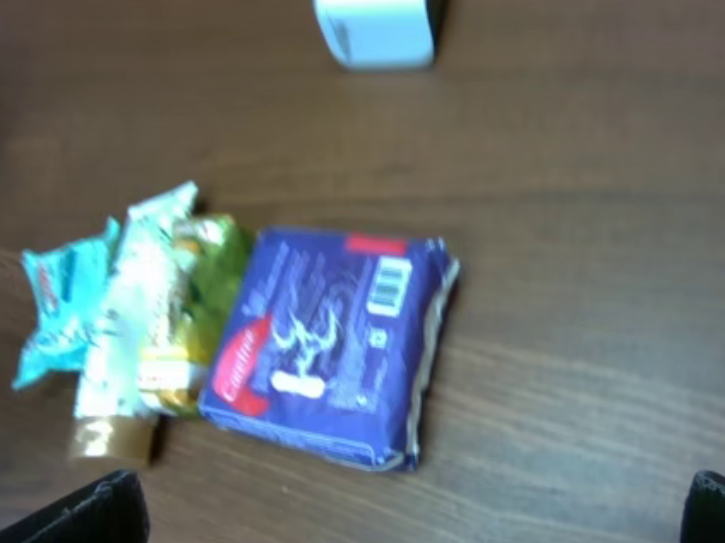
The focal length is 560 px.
1. For my lab report, what is the width of the packet near (323, 362)? A rough figure will do.
Probably around 12 cm.
2. How far does the cream Pantene tube lie from the point of view of this shot? A rough figure will do.
Estimated at 35 cm.
3. Work out how far the cream Pantene tube near (113, 418) is from the packet near (323, 362). A rough figure will do.
Just about 15 cm.
4. Give me the depth of the packet near (323, 362). A rough figure will do.
It's roughly 30 cm from the lens.
